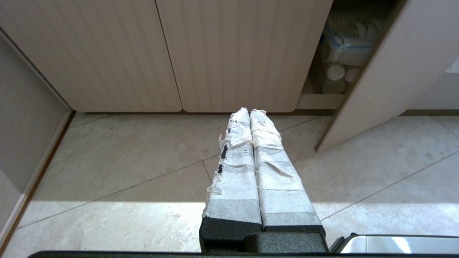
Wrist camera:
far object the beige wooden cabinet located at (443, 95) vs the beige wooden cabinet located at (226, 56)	The beige wooden cabinet located at (443, 95)
